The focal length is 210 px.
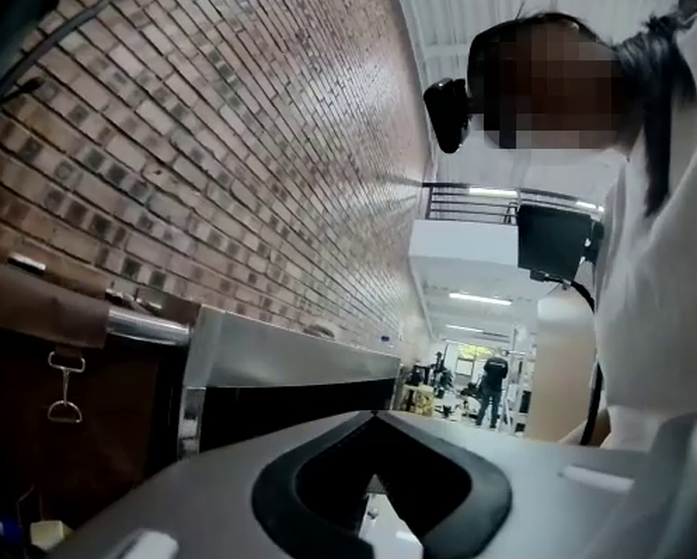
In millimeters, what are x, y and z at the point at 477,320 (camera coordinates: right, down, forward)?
(3251, 991, 4694)

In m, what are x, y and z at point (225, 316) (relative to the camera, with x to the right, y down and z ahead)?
(-0.124, 0.035, 0.197)

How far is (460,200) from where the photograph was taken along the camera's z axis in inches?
127.91

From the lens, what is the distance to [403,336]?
10.867 feet

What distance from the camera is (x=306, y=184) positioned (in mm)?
984

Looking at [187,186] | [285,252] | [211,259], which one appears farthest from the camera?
[285,252]

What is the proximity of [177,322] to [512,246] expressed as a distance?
3.21 meters

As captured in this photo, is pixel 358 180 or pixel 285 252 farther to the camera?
pixel 358 180

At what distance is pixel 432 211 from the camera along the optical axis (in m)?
3.27

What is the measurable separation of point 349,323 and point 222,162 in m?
1.23

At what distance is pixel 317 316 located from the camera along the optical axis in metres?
1.16

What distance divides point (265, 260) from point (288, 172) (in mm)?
394

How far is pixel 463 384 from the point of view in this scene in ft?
14.46

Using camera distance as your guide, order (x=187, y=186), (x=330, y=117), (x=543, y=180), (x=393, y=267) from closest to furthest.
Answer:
(x=187, y=186) → (x=330, y=117) → (x=393, y=267) → (x=543, y=180)

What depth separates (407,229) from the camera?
2779 millimetres

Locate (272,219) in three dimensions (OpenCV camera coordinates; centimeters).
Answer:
(-30.4, -24.2, 83.5)

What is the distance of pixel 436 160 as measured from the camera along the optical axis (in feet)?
13.77

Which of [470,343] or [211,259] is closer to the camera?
[211,259]

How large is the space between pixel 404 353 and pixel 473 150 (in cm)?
442.2

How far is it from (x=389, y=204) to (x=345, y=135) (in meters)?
0.93

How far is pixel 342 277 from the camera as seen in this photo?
138.0cm

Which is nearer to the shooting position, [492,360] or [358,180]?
[358,180]

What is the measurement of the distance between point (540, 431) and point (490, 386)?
2800 millimetres
